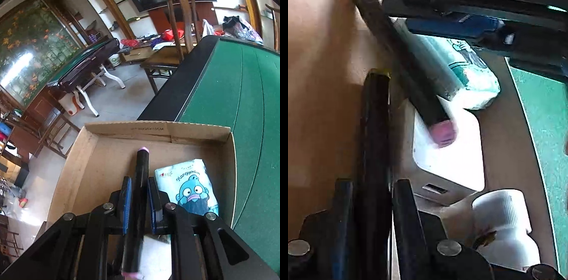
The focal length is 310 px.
**Question:** Where along the depth axis is the yellow-tipped marker at [373, 190], counting from the camera?
**Answer:** 120 mm.

**Question:** If you measured from the camera, would the white bottle at [502, 225] or the spot at pixel [339, 78] be closer?
**Answer:** The white bottle at [502, 225].

**Question:** I'd like the distance from the camera to the spot at pixel [311, 252].
**Answer:** 75 mm.

**Question:** For the log: distance between the yellow-tipped marker at [373, 190] and the white bottle at [502, 225]?
**Answer:** 65 mm.

**Question:** Give the depth of the spot at pixel [446, 210] relative to the camera.
**Answer:** 164 mm.

**Question:** Measure how far the spot at pixel [294, 56] and the spot at pixel [340, 129] are from each other.
**Answer:** 51 mm.

